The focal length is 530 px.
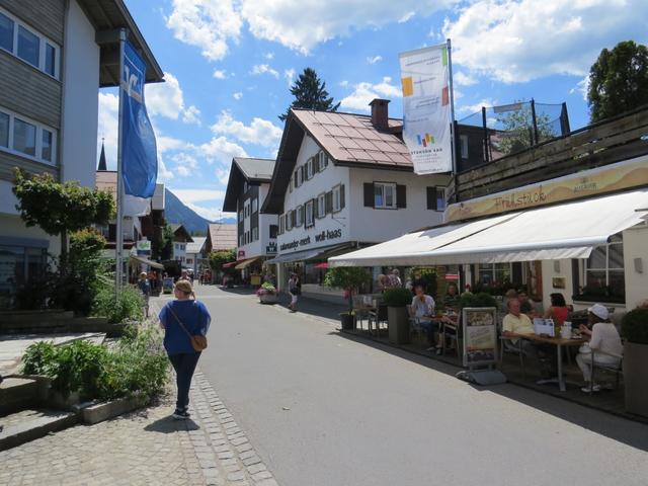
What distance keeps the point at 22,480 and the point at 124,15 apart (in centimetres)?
1897

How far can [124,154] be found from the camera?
1371 centimetres

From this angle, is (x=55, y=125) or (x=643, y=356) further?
(x=55, y=125)

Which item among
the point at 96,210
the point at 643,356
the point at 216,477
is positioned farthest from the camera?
the point at 96,210

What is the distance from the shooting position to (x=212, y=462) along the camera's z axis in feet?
15.5

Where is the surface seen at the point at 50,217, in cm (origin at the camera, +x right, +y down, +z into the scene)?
(-621, -58, 1202)

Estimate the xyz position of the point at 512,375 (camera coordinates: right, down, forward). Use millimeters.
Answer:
(2961, 2072, 8320)

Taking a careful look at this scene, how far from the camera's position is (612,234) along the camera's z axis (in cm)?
678

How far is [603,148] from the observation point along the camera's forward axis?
10.2m

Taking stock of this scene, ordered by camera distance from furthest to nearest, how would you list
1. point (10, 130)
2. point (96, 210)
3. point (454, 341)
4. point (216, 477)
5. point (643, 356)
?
point (10, 130), point (96, 210), point (454, 341), point (643, 356), point (216, 477)

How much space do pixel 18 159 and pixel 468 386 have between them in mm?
14303

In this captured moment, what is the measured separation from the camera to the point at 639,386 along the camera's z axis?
227 inches

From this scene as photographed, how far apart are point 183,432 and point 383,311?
8.38 metres

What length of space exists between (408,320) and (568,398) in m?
5.37

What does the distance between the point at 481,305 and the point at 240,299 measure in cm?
2418

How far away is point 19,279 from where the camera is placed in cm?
1441

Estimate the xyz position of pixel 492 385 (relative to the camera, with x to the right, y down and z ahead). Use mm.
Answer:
(2430, 2050, 7648)

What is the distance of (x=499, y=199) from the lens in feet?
43.7

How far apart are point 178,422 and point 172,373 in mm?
2849

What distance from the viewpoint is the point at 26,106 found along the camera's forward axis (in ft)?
52.2

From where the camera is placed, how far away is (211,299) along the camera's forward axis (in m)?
32.1

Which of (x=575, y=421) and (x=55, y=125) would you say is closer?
(x=575, y=421)

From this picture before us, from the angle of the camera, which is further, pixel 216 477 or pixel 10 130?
pixel 10 130
